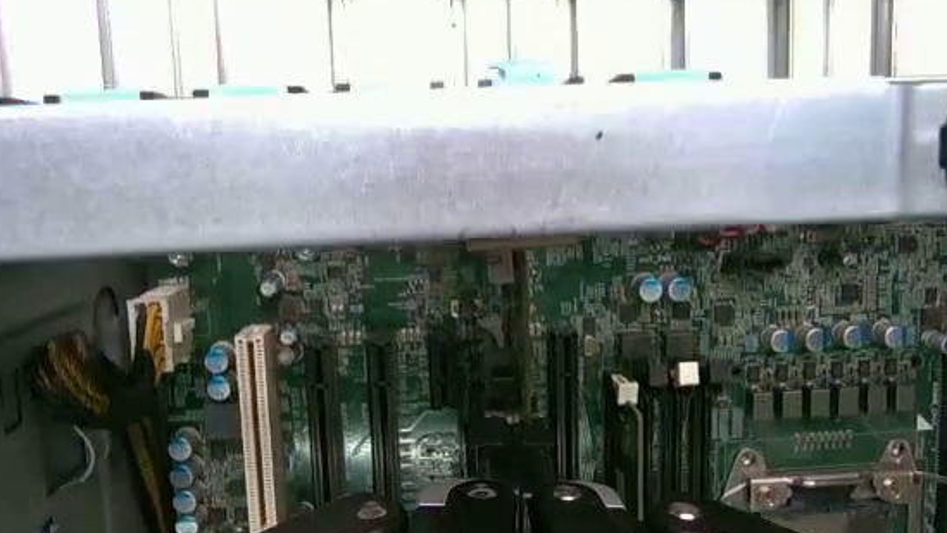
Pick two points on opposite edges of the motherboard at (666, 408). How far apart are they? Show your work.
True span ≈ 27.7 cm
Edges: (169, 425), (942, 399)
Apparent span = √((942 − 169)² + (425 − 399)²) = 773 px
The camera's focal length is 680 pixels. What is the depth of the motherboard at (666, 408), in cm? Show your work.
Depth = focal length × true span / apparent span = 680 × 27.7 / 773 = 24.4 cm
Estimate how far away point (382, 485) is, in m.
0.237
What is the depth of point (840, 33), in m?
0.252
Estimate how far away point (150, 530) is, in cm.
22.8
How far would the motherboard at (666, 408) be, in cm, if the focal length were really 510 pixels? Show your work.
Depth = focal length × true span / apparent span = 510 × 27.7 / 773 = 18.3 cm
